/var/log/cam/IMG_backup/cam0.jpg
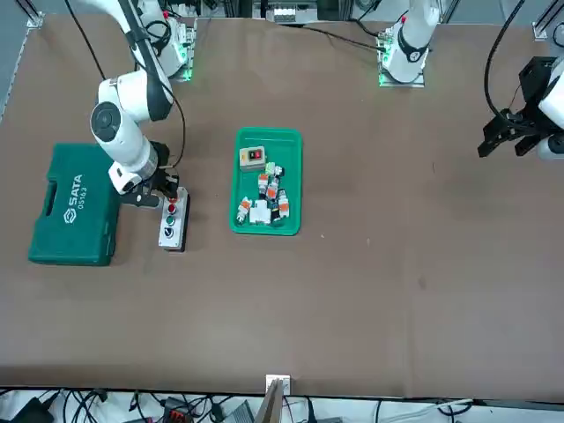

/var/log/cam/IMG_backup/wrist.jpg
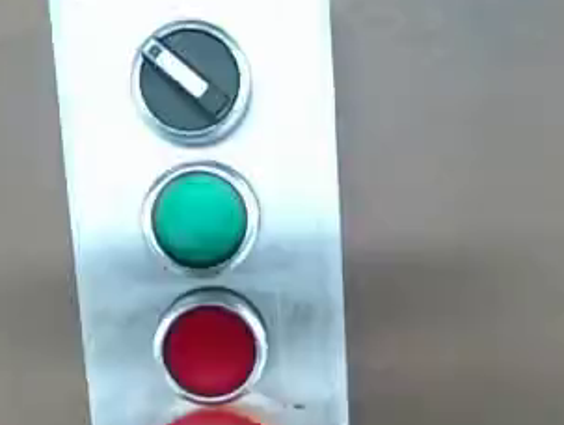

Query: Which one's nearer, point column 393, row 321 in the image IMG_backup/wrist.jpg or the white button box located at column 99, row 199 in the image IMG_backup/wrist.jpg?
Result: white button box located at column 99, row 199 in the image IMG_backup/wrist.jpg
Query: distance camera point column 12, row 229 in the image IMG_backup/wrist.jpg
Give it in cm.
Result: 25.5
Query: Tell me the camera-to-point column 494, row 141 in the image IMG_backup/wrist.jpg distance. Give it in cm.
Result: 25.5
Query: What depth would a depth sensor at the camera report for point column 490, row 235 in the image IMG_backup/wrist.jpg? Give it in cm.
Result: 25.7
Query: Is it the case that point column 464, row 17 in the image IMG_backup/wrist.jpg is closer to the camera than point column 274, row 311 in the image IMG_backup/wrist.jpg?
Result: No
